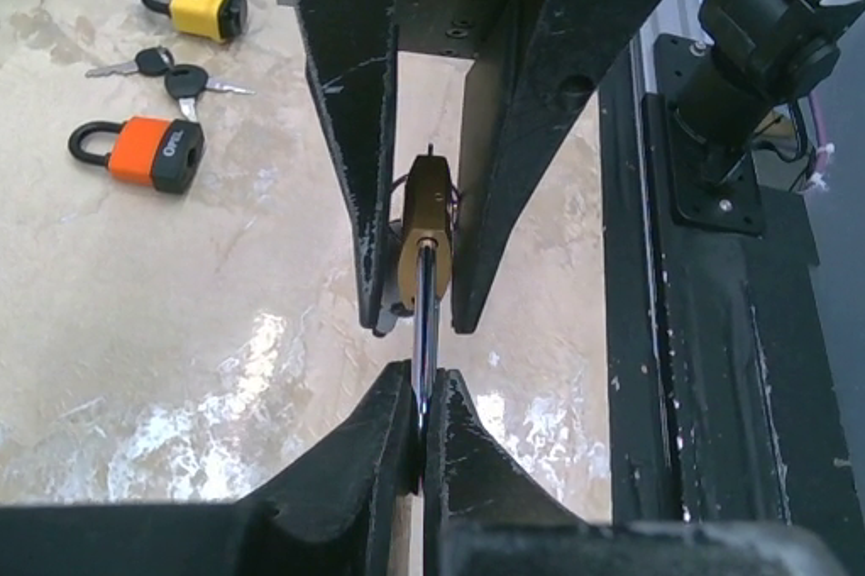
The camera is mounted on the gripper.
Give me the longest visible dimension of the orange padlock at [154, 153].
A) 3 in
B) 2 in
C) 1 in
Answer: A
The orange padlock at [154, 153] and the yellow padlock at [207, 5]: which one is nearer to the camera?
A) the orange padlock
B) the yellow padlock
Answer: A
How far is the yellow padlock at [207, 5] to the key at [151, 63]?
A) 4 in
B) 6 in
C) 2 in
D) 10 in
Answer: C
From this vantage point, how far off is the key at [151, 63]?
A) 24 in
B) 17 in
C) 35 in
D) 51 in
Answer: B
